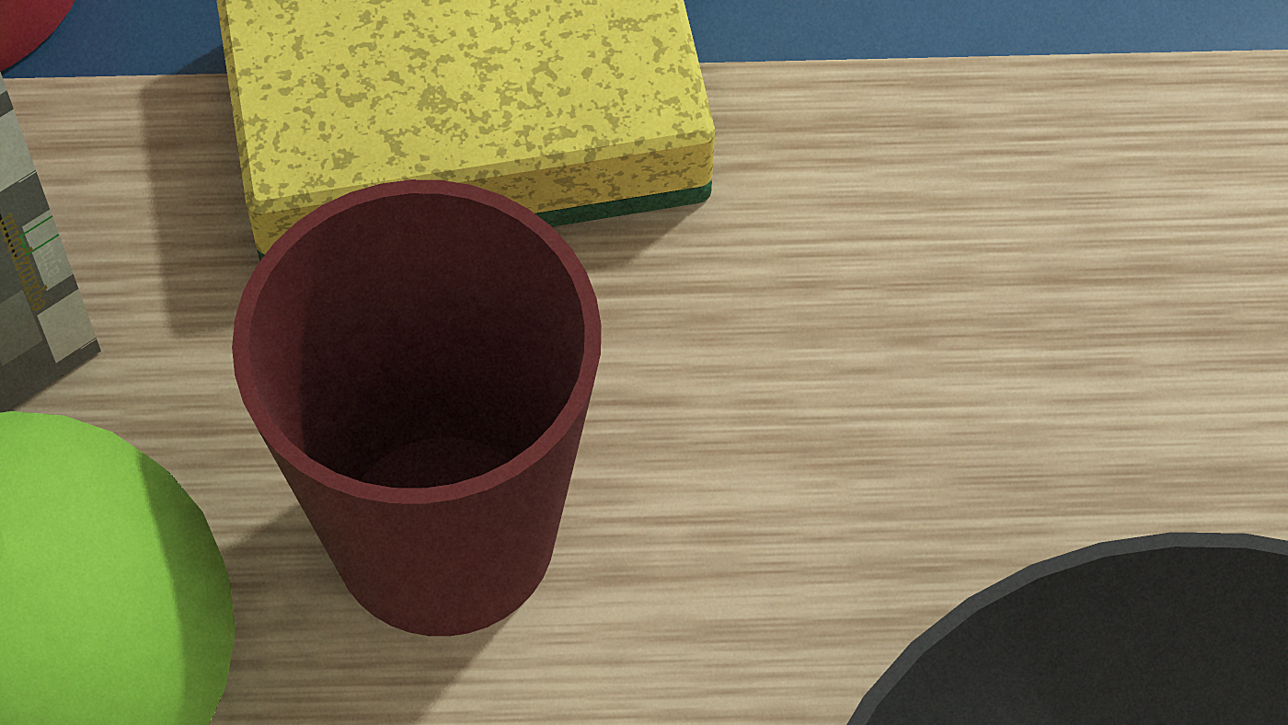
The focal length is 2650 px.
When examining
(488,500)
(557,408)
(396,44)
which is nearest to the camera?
(488,500)

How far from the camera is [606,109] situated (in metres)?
0.57

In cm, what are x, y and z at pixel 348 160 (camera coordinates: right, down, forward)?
(-6.3, -4.3, 56.3)

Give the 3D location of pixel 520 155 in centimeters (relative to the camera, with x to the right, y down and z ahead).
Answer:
(-2.6, -4.4, 56.4)

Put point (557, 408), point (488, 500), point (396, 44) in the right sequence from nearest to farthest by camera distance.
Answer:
1. point (488, 500)
2. point (557, 408)
3. point (396, 44)

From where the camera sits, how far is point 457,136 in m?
0.57

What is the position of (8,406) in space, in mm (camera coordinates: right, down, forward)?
(-135, 9, 563)

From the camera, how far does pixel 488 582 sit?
0.52 m

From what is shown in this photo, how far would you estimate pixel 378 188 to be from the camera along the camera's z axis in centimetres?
49.2

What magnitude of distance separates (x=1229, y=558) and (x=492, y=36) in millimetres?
197

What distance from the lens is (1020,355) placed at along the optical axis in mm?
574

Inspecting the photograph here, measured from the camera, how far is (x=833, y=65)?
0.61 m

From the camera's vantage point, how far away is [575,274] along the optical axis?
0.48 metres

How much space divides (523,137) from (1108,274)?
13.3 centimetres

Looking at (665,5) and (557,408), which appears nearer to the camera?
(557,408)

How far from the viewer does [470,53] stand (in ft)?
1.89

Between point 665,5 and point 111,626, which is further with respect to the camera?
point 665,5

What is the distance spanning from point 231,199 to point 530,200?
0.07 metres

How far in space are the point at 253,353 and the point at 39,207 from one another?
6.7cm

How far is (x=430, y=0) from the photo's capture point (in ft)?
1.91

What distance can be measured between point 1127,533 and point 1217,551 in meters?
0.06

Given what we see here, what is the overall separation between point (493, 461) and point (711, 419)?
1.89 inches

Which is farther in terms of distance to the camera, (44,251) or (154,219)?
(154,219)
